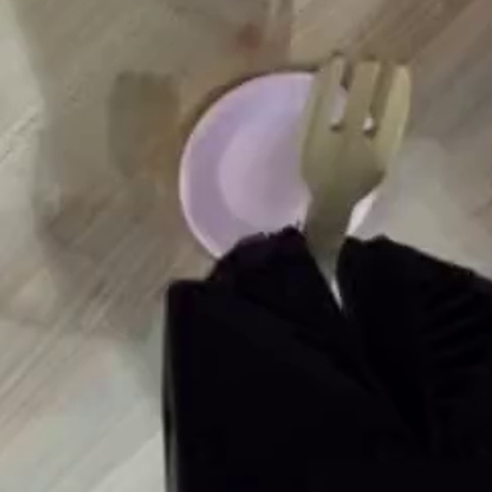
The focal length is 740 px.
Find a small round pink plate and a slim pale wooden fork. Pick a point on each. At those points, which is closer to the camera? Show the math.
Small round pink plate: at (244, 194), depth ≈ 28.5 cm
Slim pale wooden fork: at (348, 149), depth ≈ 19.2 cm
Compare the depths: 19.2 < 28.5
Answer: slim pale wooden fork
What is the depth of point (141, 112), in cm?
27.3
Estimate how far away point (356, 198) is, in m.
0.195
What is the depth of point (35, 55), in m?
0.260
